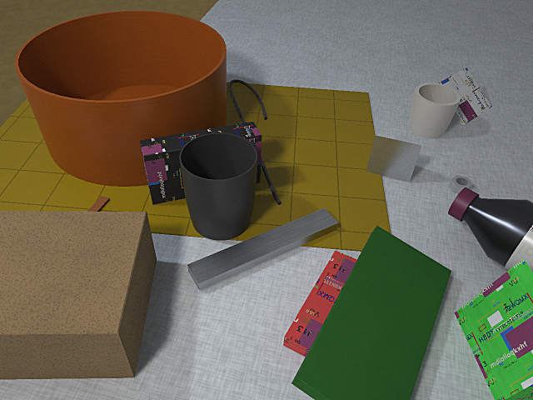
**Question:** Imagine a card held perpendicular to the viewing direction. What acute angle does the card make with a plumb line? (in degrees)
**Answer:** 43

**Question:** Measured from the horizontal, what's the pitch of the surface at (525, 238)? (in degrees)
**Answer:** 50

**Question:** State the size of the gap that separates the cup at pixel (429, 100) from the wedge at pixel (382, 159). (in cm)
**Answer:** 6

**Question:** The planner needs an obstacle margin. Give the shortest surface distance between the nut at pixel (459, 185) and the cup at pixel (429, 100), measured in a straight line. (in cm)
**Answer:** 8

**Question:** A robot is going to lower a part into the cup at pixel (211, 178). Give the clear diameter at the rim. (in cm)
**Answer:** 6

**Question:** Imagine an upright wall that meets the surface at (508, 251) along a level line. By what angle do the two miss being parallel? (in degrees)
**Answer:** 8

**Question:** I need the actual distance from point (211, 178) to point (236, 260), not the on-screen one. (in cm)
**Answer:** 9

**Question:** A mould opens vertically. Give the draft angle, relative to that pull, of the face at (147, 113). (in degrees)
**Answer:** 1

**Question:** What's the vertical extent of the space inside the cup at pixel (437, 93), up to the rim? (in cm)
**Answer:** 5

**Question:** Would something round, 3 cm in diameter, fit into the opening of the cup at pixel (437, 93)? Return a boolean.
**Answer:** true

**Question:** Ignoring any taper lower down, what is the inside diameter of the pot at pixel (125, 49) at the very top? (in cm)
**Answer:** 21

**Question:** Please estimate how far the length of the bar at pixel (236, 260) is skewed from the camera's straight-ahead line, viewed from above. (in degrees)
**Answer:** 57

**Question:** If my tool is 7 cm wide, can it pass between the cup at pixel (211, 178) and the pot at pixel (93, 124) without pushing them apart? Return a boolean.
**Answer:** false

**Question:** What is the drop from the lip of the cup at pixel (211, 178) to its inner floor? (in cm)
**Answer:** 8

